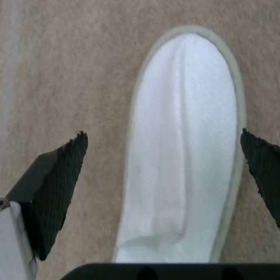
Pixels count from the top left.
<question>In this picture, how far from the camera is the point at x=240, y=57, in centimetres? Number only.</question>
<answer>16.4</answer>
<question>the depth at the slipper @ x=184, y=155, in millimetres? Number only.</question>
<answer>147</answer>
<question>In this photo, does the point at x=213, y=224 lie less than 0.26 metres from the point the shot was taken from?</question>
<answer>Yes</answer>
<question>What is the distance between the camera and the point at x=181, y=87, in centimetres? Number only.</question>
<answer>15.3</answer>
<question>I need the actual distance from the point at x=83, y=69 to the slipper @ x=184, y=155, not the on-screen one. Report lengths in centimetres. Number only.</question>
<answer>18.6</answer>
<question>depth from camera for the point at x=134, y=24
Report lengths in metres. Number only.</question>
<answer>0.232</answer>
